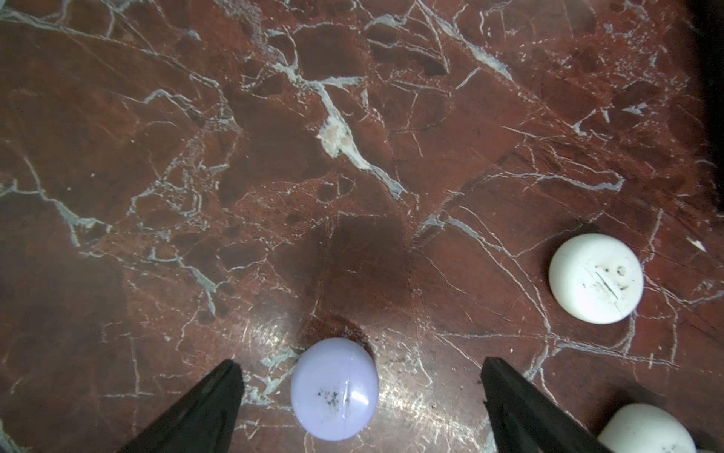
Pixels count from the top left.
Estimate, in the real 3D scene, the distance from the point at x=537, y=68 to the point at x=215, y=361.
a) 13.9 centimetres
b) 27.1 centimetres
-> b)
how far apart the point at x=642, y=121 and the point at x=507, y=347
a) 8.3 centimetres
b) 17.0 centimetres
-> b)
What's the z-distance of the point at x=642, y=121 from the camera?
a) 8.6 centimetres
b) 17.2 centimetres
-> b)
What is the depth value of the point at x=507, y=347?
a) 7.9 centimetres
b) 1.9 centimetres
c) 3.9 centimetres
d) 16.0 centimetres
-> d)
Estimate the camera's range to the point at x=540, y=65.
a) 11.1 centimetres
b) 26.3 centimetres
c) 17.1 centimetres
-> c)
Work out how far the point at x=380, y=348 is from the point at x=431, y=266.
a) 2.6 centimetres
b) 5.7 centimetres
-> b)
